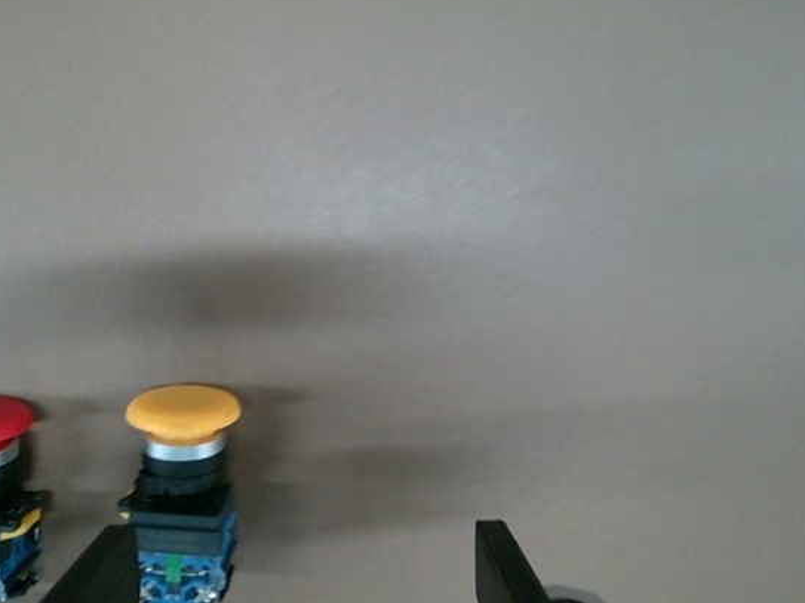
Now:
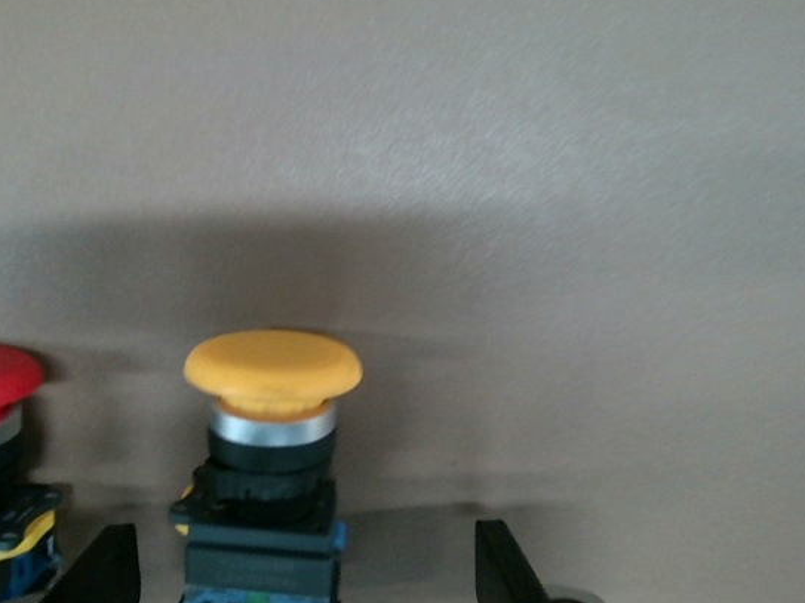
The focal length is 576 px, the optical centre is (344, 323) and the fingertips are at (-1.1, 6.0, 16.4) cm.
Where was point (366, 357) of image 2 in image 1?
[249, 401]
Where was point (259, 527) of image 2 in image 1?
[174, 512]
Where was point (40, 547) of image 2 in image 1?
[31, 533]
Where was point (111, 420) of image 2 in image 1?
[80, 446]
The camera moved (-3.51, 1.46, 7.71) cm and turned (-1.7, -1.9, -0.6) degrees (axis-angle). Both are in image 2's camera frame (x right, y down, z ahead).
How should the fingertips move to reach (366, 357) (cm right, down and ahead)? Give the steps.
Same point in image 1: (249, 401)
Lens distortion: small
Corrected for the turn = (249, 401) rotated by (1.7, 1.9, 0.6) degrees = (268, 382)
Shift in x = 268 − 366 = -98 px
Pixels from centre = 268 − 344 = -76 px
Depth = (focal length × move right − pixels from centre × move ahead) ÷ shift = (576 × (-3.51) − (-76) × 7.71) ÷ (-98) = (-2021.76 − (-585.96)) ÷ (-98) = -1435.8 ÷ (-98) = 14.7 cm
Right of the camera = (x − centre x) × depth ÷ focal length = (366 − 344) × 14.7 ÷ 576 = 0.6 cm
Down from the camera = (y − centre y) × depth ÷ focal length = (357 − 323) × 14.7 ÷ 576 = 0.9 cm
From the fingertips = (right, down, depth) − fingertips = (0.6, 0.9, 14.7) − (-1.1, 6.0, 16.4) = (1.7, -5.1, -1.7) cm
Would the fingertips close on that exact spot? no
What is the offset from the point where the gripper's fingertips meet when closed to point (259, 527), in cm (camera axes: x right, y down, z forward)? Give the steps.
Same point in image 1: (174, 512)
Lens distortion: small
Corrected for the turn = (174, 512) rotated by (1.7, 1.9, 0.6) degrees = (194, 490)
Shift in x = 194 − 259 = -65 px
Pixels from centre = 194 − 344 = -150 px
Depth = (focal length × move right − pixels from centre × move ahead) ÷ shift = (576 × (-3.51) − (-150) × 7.71) ÷ (-65) = (-2021.76 − (-1156.5)) ÷ (-65) = -865.26 ÷ (-65) = 13.3 cm
Right of the camera = (x − centre x) × depth ÷ focal length = (259 − 344) × 13.3 ÷ 576 = -2.0 cm
Down from the camera = (y − centre y) × depth ÷ focal length = (527 − 323) × 13.3 ÷ 576 = 4.7 cm
From the fingertips = (right, down, depth) − fingertips = (-2.0, 4.7, 13.3) − (-1.1, 6.0, 16.4) = (-0.9, -1.3, -3.1) cm
Would the fingertips close on that exact spot? maybe
